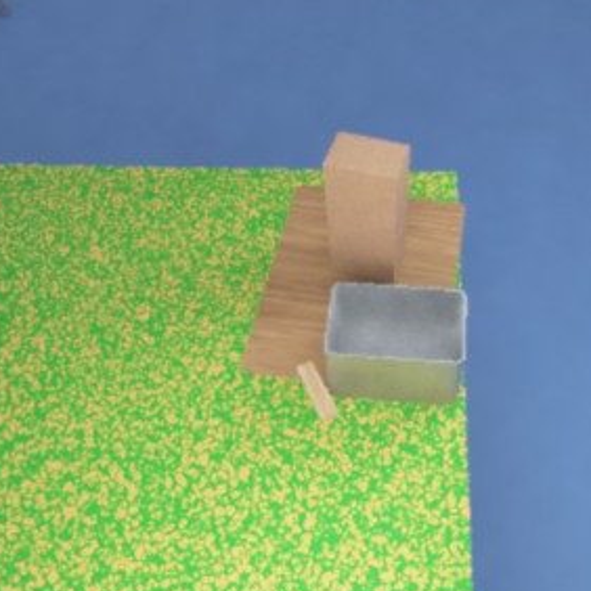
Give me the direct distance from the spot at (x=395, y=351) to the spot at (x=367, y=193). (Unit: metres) 0.247
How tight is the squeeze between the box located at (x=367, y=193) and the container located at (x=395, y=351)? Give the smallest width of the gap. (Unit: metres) 0.095
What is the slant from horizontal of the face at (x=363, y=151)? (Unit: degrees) 0
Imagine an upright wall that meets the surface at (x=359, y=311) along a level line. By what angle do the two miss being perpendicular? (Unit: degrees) 90
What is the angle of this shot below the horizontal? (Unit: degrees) 54
